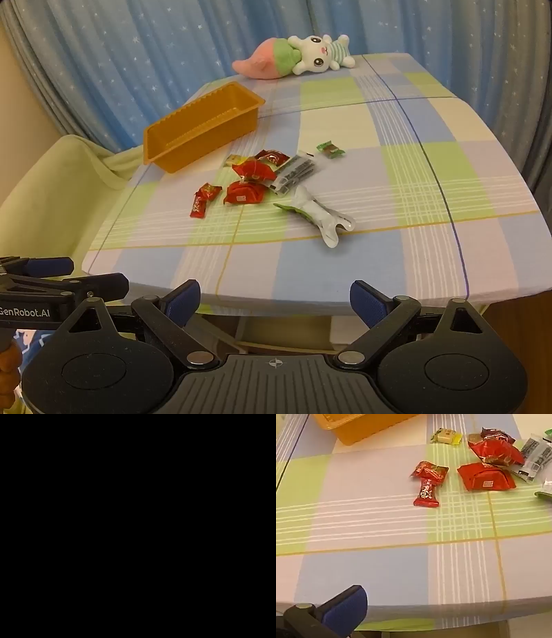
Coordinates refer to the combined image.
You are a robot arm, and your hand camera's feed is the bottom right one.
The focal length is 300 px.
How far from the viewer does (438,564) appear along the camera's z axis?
0.320 metres

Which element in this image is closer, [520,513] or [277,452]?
[520,513]

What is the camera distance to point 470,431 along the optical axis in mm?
450

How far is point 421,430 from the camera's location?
46.0 centimetres

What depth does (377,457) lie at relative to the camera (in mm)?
431

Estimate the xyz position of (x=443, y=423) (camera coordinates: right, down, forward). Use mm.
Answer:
(45, -166, 467)

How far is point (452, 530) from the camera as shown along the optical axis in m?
0.344

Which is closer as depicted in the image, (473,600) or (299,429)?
(473,600)

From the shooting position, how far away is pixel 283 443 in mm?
480

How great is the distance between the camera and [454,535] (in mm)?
340

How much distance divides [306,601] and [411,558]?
12.7 cm

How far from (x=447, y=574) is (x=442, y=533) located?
5.2 cm

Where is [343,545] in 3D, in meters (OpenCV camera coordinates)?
(-0.084, 0.023, 0.347)

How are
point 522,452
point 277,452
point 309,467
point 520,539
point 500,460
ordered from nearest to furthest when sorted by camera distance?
point 520,539
point 500,460
point 522,452
point 309,467
point 277,452

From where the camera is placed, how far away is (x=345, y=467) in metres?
0.425

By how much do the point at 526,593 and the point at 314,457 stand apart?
36.0 cm

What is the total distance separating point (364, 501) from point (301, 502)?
0.093 metres
